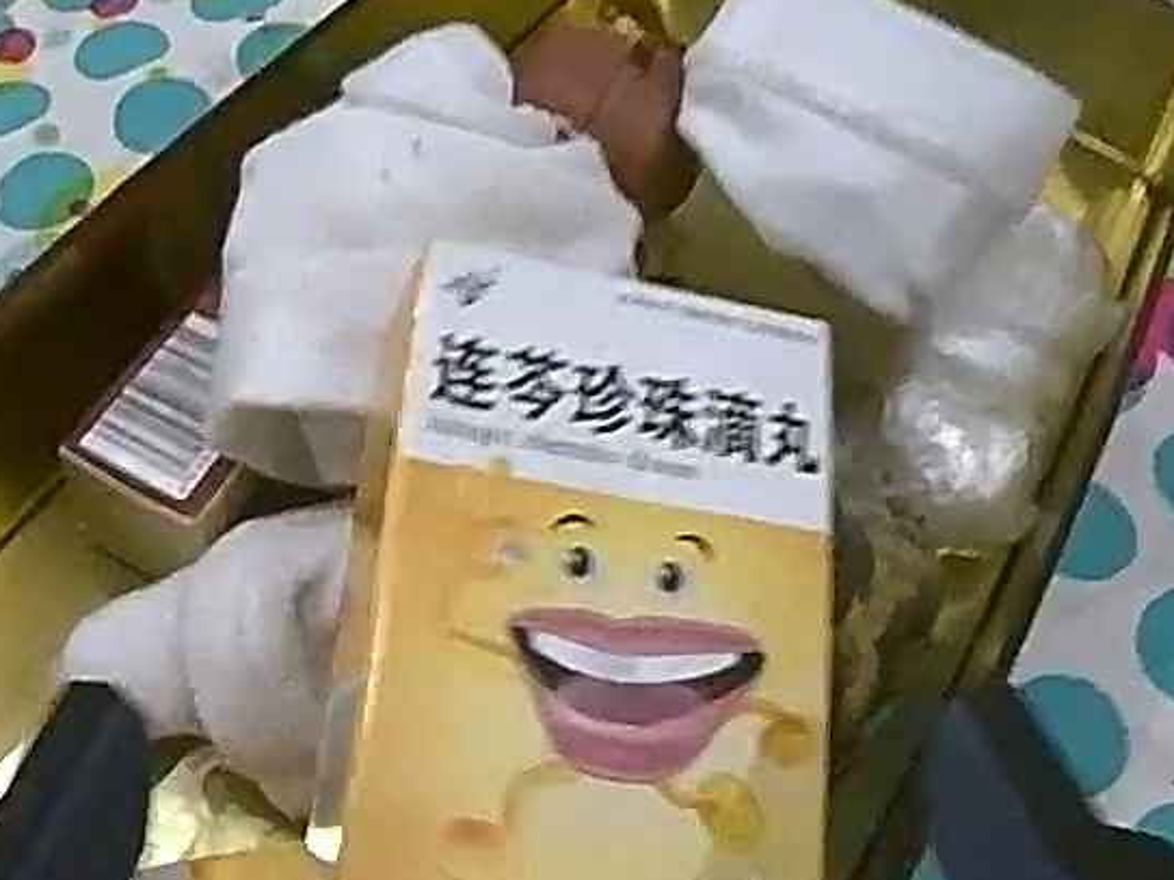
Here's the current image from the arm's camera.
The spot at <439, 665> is 0.088 m above the table.
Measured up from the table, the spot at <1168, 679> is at 0.000 m.
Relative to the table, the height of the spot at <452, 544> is 0.091 m.
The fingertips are 0.083 m off the table.
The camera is 0.206 m above the table.
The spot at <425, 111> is 0.082 m above the table.
